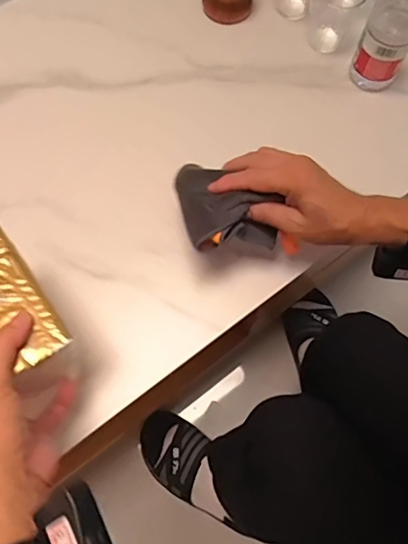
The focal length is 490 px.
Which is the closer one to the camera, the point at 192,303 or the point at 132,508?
the point at 192,303

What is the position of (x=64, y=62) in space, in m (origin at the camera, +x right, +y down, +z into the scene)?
(-0.193, -0.292, 0.666)

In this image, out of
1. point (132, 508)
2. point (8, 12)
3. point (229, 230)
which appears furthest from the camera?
point (132, 508)

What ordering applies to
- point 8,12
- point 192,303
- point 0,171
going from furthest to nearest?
point 8,12
point 0,171
point 192,303

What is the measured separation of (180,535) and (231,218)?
609 mm

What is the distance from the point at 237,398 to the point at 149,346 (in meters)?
0.494

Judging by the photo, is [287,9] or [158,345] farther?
[287,9]

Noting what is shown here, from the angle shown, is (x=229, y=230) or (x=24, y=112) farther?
(x=24, y=112)

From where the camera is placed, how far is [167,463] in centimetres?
89.1

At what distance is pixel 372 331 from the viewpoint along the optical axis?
20.04 inches

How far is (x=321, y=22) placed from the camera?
63.4 centimetres

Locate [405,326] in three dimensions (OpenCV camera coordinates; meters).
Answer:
(0.426, 0.115, 1.032)

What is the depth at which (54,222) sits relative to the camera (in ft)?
1.869

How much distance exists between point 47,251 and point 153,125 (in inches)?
8.99

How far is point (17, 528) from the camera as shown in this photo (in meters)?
0.335

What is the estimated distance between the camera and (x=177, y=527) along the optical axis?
0.848 metres

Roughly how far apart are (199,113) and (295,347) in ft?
1.646

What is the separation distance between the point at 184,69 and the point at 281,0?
18.5 centimetres

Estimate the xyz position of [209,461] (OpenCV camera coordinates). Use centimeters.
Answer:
(0.9, 30.7, 83.0)

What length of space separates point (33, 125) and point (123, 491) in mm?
589

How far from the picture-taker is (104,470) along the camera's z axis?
0.835 meters

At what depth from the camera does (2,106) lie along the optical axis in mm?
638

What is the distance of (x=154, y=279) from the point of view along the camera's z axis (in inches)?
21.96
